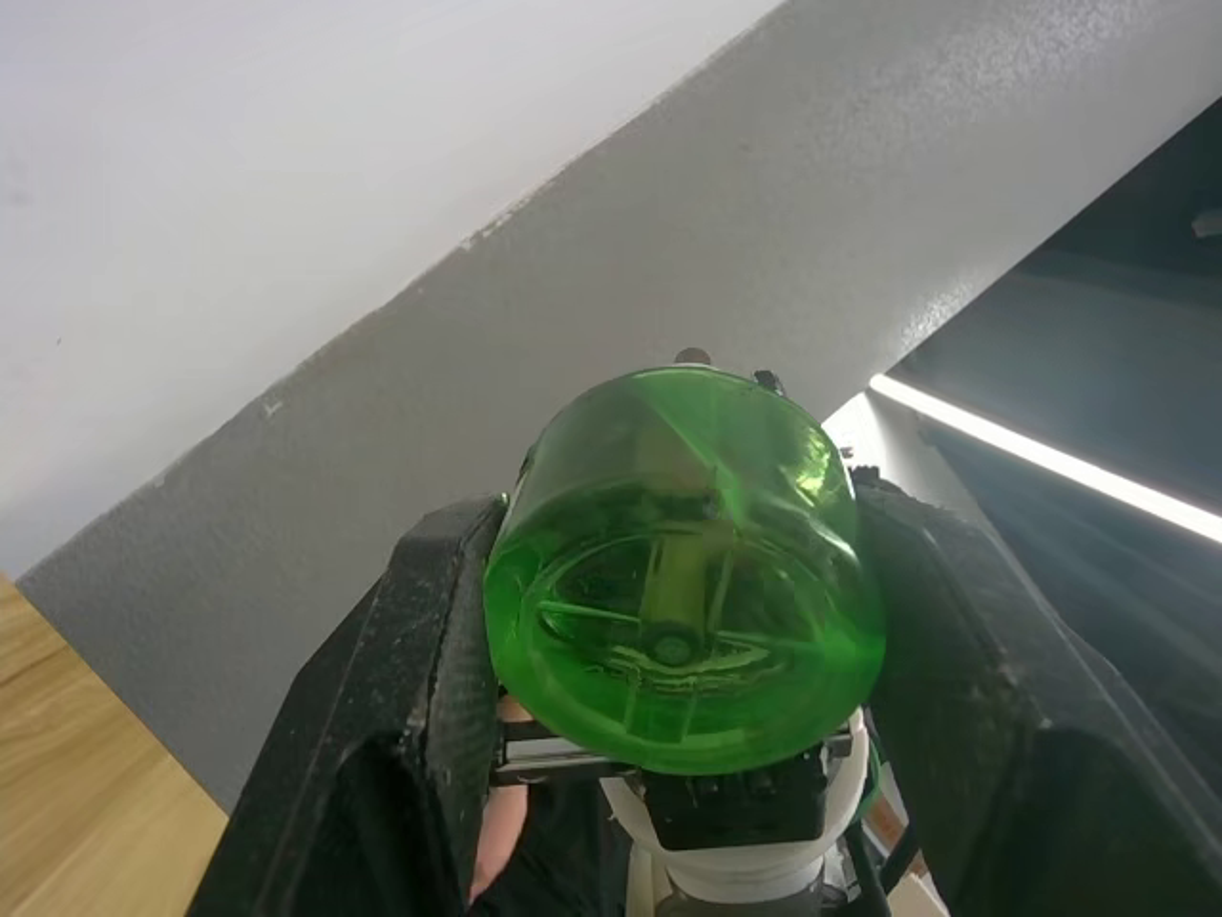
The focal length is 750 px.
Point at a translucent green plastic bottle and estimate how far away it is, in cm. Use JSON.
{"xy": [684, 621], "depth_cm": 7.6}
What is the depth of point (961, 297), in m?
0.746
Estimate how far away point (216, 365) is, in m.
0.542
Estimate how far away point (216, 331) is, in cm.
50.5
